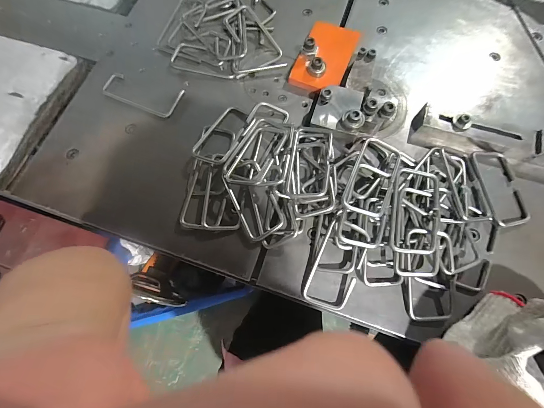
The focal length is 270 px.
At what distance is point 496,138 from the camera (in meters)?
0.36

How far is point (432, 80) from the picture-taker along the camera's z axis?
41.9 cm

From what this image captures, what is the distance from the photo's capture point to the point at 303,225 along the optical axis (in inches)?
13.50

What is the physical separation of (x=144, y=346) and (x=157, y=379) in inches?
5.26

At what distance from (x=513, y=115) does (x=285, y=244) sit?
37.9 centimetres

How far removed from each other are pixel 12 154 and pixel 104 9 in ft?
0.97

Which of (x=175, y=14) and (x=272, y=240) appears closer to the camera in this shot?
(x=272, y=240)

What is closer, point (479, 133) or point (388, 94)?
point (479, 133)

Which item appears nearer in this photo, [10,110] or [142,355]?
[10,110]

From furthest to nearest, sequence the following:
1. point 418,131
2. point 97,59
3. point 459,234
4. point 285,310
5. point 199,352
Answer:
1. point 199,352
2. point 285,310
3. point 97,59
4. point 418,131
5. point 459,234

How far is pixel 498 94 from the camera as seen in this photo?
401 mm

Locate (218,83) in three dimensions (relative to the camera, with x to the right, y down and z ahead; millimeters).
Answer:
(-83, -189, 417)

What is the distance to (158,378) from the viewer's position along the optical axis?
3.361 feet

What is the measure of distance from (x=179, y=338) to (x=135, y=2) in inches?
43.08

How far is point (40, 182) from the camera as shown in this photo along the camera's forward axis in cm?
36.6

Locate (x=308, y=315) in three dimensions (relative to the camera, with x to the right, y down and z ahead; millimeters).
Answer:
(79, 241, 574)

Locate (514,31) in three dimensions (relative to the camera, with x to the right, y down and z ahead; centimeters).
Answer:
(40.3, -28.8, 44.2)

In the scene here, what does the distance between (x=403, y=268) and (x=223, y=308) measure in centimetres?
92.8

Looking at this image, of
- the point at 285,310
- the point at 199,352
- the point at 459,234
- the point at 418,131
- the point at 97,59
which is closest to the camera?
the point at 459,234

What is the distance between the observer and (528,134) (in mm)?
361

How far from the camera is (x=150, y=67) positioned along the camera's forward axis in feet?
1.38

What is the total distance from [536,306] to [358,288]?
163 mm

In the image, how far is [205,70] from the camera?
425mm
